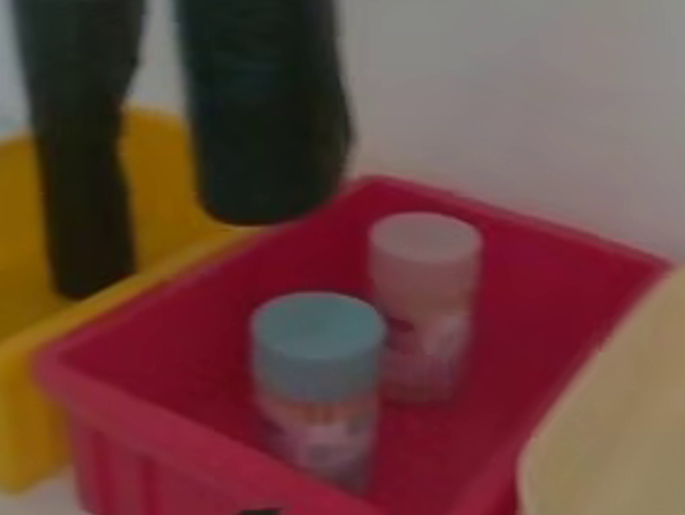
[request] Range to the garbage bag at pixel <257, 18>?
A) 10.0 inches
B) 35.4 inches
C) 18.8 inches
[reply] A
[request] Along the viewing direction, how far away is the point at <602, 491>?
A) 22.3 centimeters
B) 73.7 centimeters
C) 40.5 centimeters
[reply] C
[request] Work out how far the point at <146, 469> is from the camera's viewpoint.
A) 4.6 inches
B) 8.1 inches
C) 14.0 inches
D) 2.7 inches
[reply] C
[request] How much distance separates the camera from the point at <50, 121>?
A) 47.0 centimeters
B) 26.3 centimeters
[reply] A
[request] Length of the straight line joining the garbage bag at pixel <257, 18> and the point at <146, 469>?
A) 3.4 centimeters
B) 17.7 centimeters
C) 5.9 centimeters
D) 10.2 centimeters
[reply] B
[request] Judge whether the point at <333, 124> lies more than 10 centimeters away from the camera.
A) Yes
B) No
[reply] A
